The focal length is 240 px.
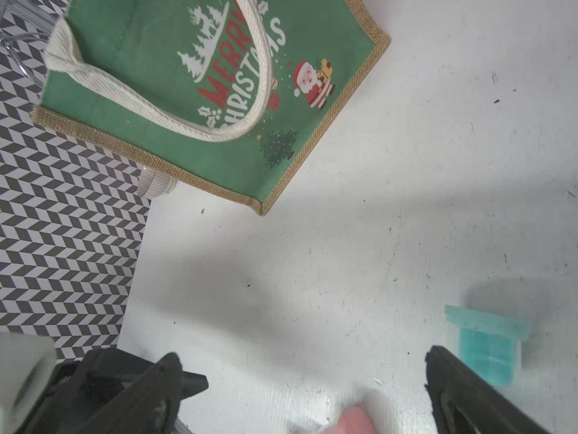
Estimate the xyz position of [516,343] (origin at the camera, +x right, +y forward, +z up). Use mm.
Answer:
(133, 141, -69)

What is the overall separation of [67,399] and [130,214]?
26.54 inches

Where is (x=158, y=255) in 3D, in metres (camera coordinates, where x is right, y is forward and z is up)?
(-0.313, 0.569, -0.088)

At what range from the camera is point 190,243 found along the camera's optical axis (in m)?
0.482

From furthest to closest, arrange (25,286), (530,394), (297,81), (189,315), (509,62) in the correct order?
1. (25,286)
2. (189,315)
3. (297,81)
4. (509,62)
5. (530,394)

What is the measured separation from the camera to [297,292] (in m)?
0.277

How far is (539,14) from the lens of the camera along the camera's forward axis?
0.206 metres

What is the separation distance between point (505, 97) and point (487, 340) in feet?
0.586

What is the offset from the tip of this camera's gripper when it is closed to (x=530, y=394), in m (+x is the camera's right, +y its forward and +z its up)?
(0.143, 0.052, -0.046)

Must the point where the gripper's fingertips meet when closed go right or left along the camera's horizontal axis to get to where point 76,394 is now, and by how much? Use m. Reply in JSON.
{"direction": "left", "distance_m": 0.143}

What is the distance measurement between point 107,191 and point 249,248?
0.568 m

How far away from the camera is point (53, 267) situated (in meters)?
0.582

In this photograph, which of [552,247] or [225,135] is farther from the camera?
[225,135]

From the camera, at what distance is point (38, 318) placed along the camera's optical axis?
0.559 metres

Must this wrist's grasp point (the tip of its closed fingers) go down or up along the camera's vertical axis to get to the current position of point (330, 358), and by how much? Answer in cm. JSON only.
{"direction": "down", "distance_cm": 7.2}

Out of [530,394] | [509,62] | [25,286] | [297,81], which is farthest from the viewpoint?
[25,286]

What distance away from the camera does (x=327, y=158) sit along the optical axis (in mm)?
306

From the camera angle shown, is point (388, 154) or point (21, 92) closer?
point (388, 154)

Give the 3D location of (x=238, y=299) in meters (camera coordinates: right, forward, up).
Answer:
(-0.072, 0.341, -0.111)

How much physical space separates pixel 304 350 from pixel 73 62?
0.295 meters

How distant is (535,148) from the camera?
18.0 centimetres

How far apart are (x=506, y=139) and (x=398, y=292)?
13.9cm

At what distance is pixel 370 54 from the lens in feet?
0.988

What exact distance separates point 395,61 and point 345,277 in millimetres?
234

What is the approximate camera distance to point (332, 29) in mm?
263

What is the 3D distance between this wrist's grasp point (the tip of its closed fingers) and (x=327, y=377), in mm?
162

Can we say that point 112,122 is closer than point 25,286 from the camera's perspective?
Yes
